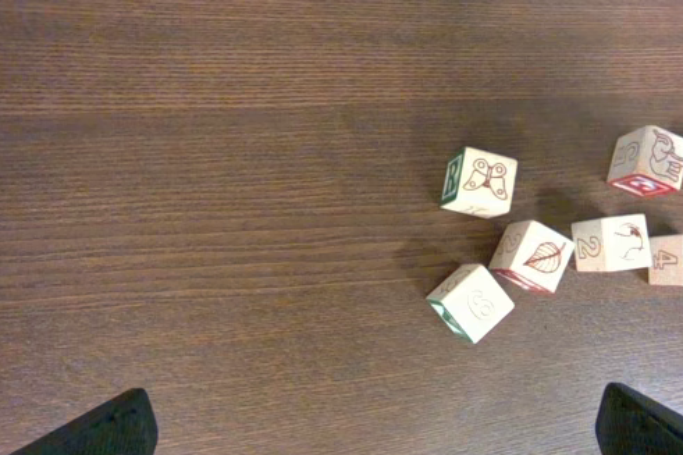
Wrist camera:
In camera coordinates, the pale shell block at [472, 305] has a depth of 23.7 centimetres.
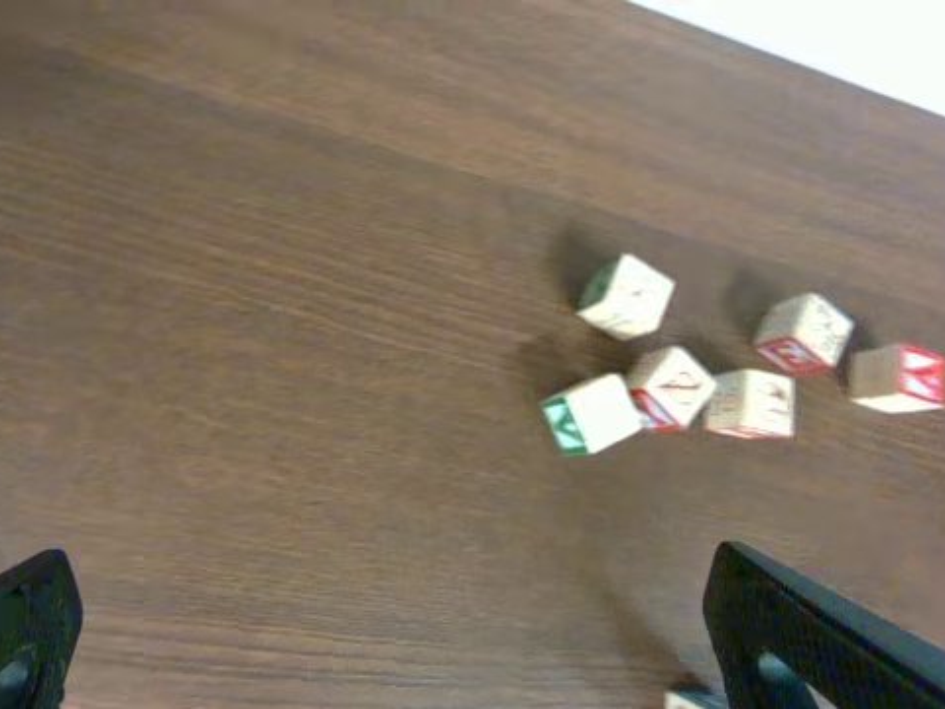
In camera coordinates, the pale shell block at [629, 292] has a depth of 32.1 centimetres.
